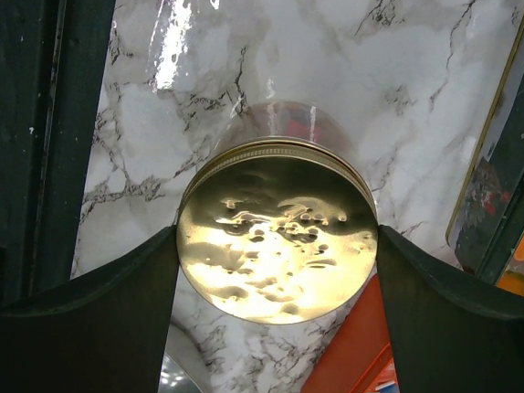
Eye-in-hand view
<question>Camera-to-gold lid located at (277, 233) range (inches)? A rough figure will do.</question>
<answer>5 inches</answer>
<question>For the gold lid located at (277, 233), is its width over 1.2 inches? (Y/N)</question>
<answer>Y</answer>
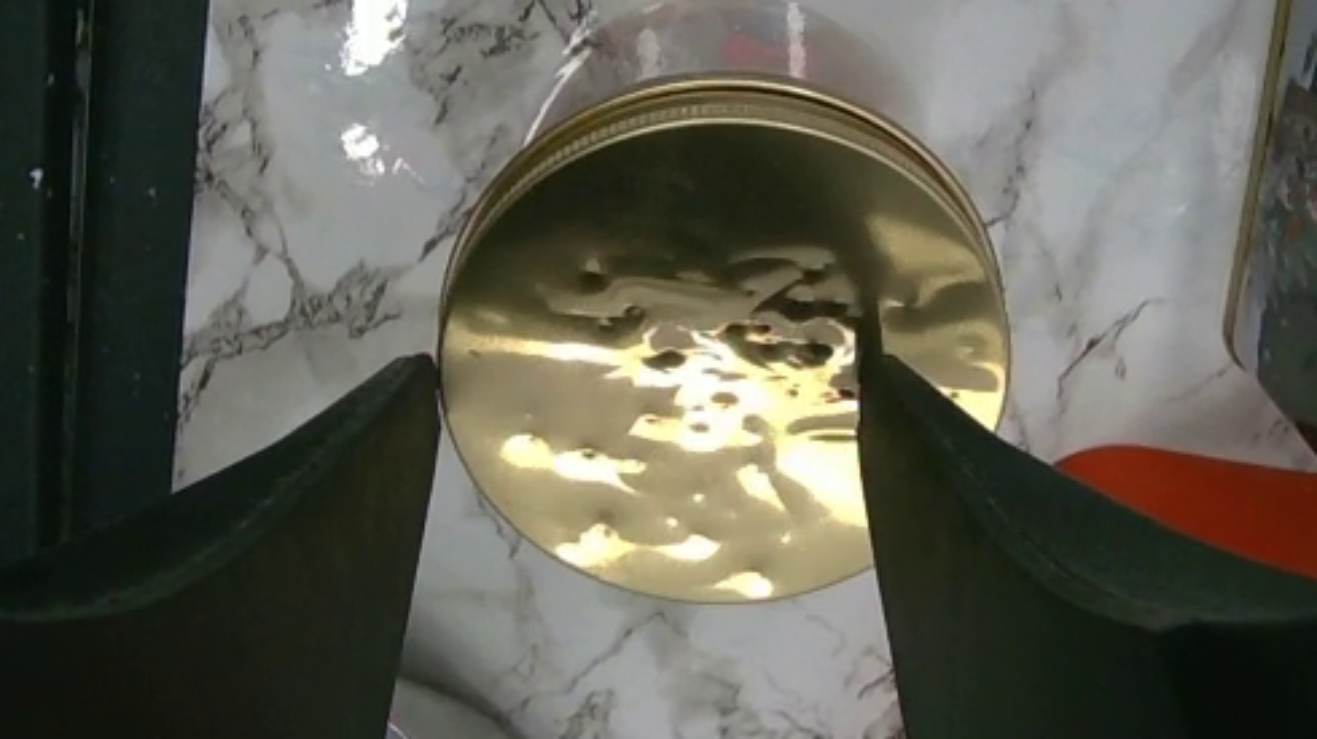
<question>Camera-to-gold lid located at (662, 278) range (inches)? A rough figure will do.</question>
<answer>6 inches</answer>
